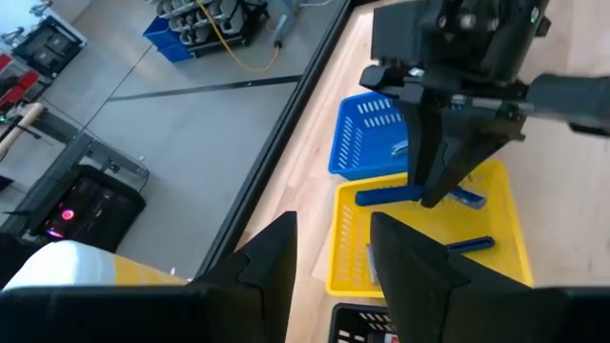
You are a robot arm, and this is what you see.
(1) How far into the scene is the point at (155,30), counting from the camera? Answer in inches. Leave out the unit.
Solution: 134.3
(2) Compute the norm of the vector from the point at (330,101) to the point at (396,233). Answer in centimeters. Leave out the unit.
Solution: 43.5
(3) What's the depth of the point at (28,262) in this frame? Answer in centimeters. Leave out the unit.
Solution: 22.5
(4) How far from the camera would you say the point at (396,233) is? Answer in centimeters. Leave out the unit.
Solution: 8.5
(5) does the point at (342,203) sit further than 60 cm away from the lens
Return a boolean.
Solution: false
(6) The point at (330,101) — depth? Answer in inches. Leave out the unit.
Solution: 19.6
